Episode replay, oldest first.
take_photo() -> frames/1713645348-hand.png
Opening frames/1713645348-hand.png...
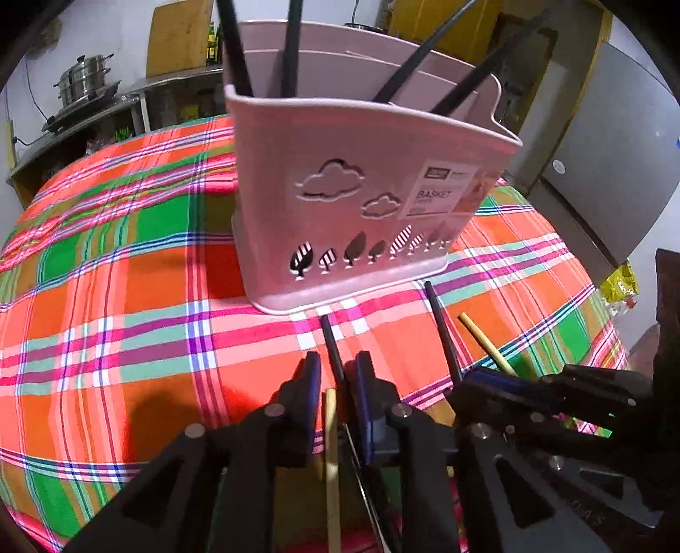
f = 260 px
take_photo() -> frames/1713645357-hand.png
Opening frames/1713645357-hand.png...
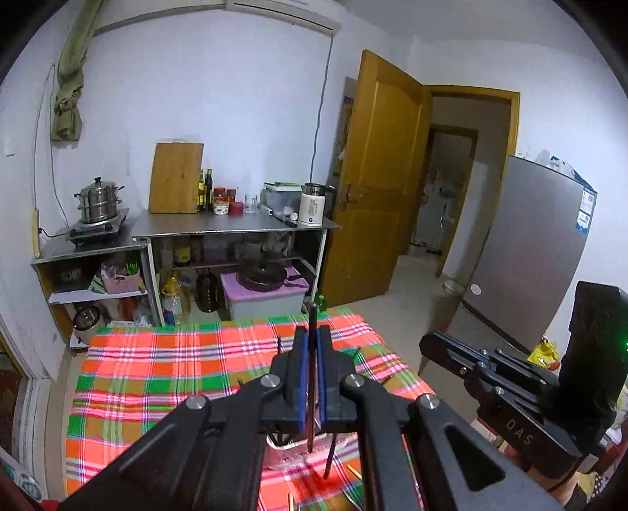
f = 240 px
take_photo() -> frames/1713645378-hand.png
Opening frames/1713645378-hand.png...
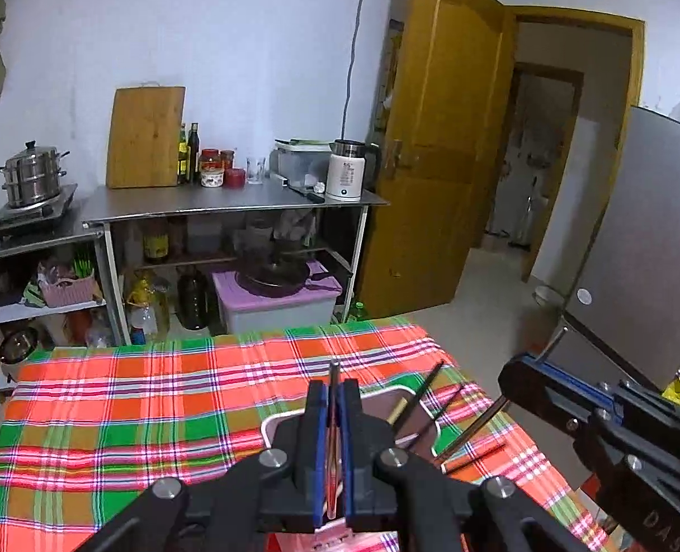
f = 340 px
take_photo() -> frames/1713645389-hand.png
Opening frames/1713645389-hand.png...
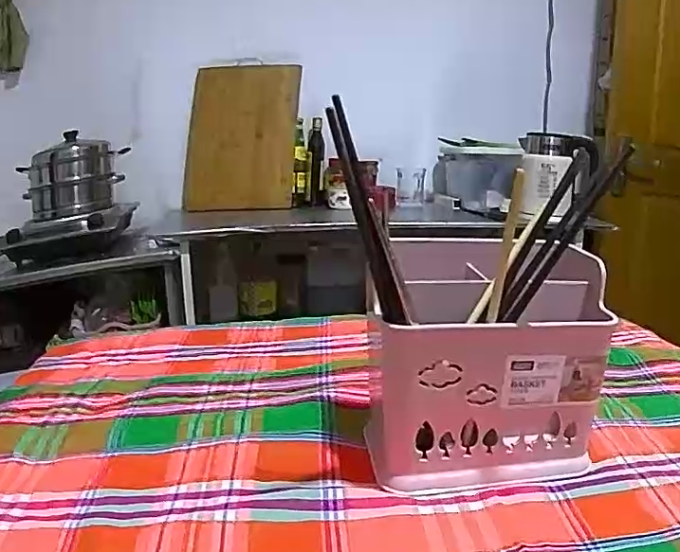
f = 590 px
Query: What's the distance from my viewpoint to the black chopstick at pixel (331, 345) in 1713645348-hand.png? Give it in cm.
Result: 13.3 centimeters
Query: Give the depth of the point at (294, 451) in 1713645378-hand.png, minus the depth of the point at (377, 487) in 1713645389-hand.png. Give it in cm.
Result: -26.5 centimeters
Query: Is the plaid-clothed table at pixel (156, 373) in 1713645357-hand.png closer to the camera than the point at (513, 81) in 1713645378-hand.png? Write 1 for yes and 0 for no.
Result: 1
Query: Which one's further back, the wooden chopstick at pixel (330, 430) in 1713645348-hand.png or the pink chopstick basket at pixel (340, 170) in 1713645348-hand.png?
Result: the wooden chopstick
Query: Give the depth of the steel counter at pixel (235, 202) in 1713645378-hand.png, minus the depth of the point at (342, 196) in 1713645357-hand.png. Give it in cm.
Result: -32.7 centimeters
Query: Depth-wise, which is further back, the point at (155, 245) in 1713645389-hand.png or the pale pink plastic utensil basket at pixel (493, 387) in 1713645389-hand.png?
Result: the point at (155, 245) in 1713645389-hand.png
